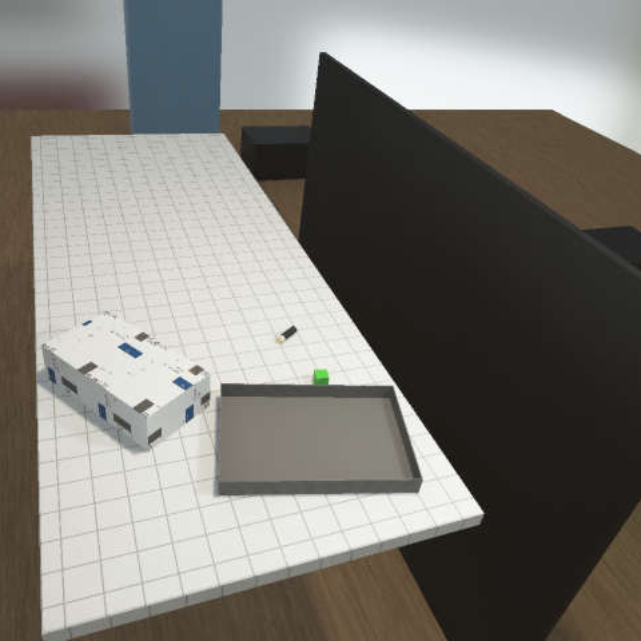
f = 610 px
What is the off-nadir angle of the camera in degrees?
55°
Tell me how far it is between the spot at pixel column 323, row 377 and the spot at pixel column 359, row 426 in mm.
110 millimeters
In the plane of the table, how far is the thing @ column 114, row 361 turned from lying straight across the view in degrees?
35°
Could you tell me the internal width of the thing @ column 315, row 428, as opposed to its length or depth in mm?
197 millimeters
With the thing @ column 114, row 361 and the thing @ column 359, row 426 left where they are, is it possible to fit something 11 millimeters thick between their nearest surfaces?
yes
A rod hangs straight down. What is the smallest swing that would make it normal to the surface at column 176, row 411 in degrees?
90°
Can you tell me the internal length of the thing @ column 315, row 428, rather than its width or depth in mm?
289 millimeters
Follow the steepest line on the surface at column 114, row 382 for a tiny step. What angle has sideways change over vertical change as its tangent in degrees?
90°
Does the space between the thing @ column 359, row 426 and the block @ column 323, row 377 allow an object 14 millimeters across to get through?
yes
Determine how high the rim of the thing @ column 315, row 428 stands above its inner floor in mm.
28 millimeters
